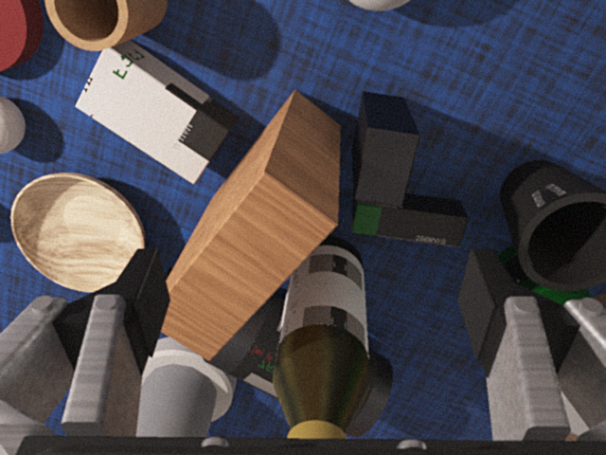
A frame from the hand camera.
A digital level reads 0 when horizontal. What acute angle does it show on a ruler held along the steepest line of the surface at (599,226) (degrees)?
around 83 deg
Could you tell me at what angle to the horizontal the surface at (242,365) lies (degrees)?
around 2 deg
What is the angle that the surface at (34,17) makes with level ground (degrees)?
around 90 deg
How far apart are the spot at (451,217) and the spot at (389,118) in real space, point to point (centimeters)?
around 9 centimetres
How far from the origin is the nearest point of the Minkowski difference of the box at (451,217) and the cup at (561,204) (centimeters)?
around 2 centimetres
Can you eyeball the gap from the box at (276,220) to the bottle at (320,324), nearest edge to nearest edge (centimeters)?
around 4 centimetres
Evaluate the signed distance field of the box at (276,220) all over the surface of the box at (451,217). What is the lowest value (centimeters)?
around 4 centimetres
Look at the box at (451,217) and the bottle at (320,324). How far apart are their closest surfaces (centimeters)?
around 2 centimetres
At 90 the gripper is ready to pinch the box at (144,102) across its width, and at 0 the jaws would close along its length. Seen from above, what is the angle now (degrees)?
around 36 deg
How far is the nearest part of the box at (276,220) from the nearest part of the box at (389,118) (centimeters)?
around 1 centimetre
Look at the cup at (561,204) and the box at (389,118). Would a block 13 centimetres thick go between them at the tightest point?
no
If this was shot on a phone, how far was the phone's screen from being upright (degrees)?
around 62 deg
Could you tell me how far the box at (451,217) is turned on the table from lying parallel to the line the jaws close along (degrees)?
around 7 deg
